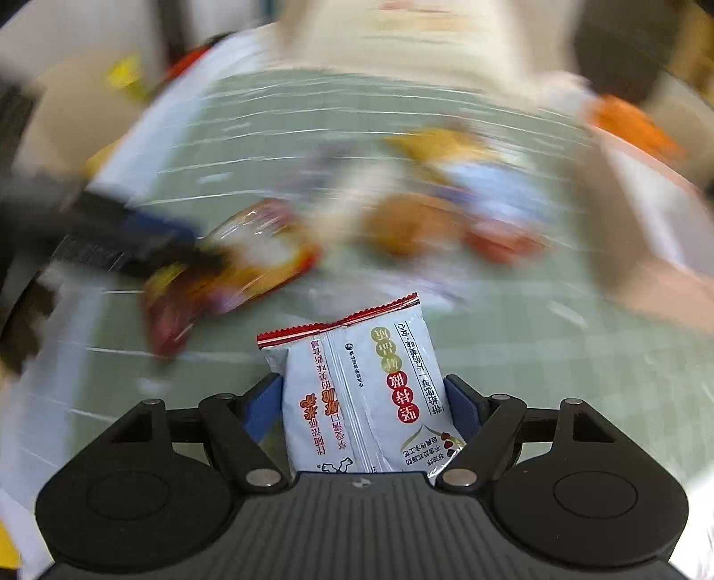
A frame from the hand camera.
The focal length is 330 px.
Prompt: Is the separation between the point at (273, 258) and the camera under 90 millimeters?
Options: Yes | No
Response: No

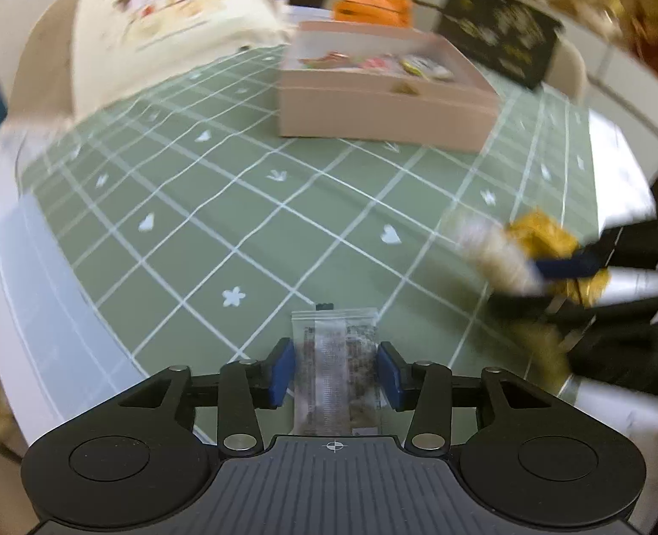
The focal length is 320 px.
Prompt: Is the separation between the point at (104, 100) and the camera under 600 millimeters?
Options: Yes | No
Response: Yes

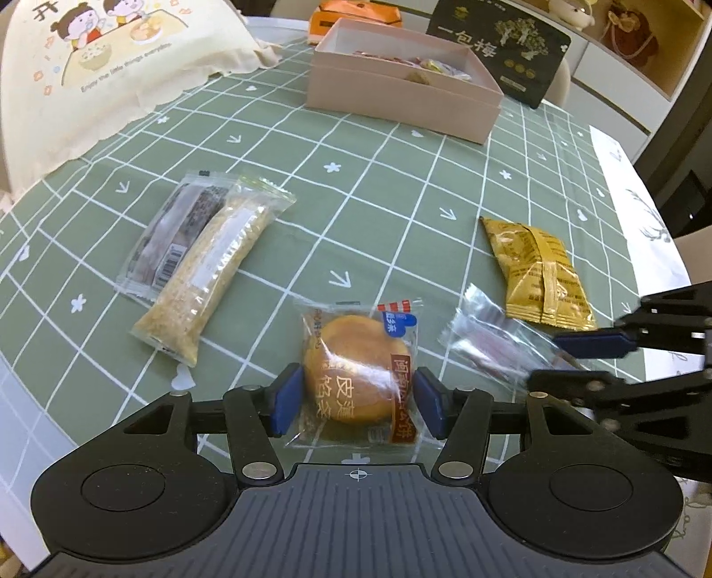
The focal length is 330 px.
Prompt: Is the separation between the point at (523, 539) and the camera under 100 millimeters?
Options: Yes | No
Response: Yes

